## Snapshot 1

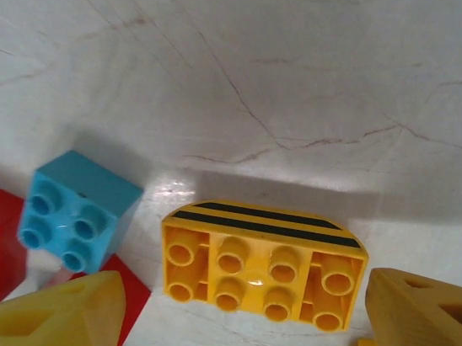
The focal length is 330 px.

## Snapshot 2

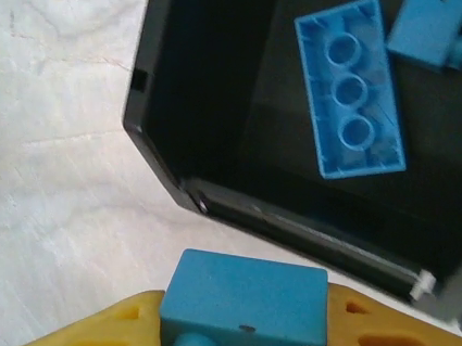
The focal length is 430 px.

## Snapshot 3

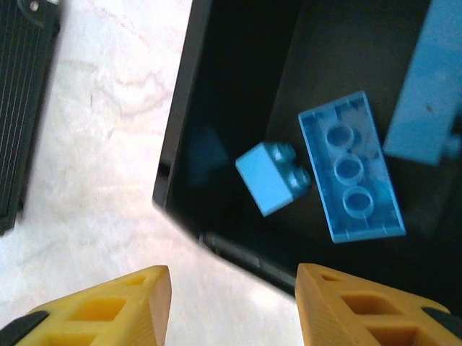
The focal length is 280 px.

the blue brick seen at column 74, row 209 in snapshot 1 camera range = 4.3in
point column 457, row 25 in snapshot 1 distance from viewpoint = 3.2in
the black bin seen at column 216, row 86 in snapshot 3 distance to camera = 4.8in
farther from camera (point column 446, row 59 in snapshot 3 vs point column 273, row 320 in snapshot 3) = point column 273, row 320 in snapshot 3
